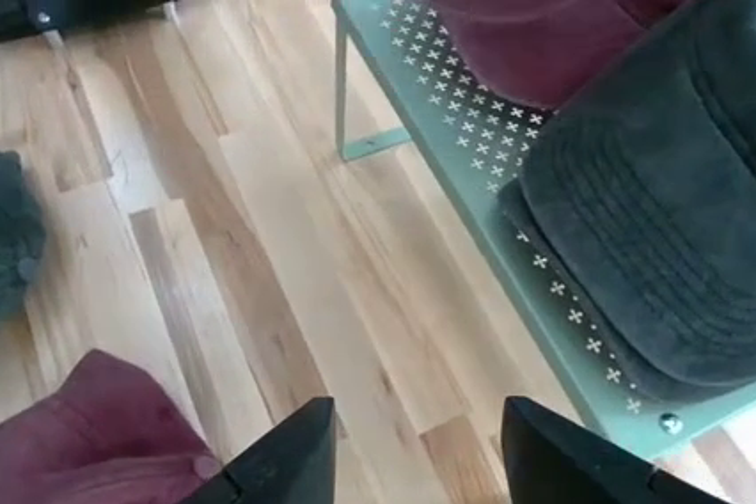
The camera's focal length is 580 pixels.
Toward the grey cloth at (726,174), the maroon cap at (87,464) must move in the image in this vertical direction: up.
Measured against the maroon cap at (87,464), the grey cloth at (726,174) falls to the right in the image.
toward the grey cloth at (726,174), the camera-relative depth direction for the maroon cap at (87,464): closer
